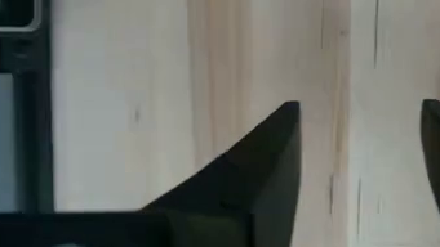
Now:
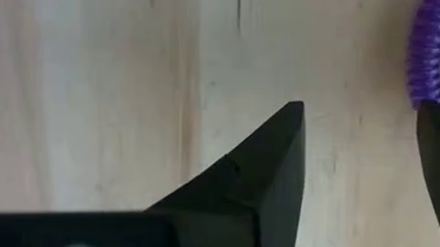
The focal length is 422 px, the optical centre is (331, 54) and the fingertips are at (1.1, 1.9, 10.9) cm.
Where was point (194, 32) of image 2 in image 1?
[346, 65]
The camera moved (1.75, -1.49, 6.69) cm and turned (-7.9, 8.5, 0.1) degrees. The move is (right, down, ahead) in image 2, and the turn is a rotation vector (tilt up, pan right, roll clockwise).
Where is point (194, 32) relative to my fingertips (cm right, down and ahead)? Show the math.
In image 1: (346, 65)
Lens distortion: small
With the camera's turn undone = (346, 65) rotated by (7.9, -8.5, -0.1) degrees = (283, 6)
Shift in x = 283 − 194 = 89 px
Pixels from centre = 283 − 331 = -48 px
Depth = (focal length × move right − pixels from centre × move ahead) / shift = (422 × 1.75 − (-48) × 6.69) / 89 = (738.5 − (-321.12)) / 89 = 1059.62 / 89 = 11.9 cm
Right of the camera = (x − centre x) × depth / focal length = (194 − 331) × 11.9 / 422 = -3.9 cm
Down from the camera = (y − centre y) × depth / focal length = (32 − 54) × 11.9 / 422 = -0.6 cm
From the fingertips = (right, down, depth) − fingertips = (-3.9, -0.6, 11.9) − (1.1, 1.9, 10.9) = (-5.0, -2.5, 1.0) cm
If I closed now, would that point be between the fingertips? no
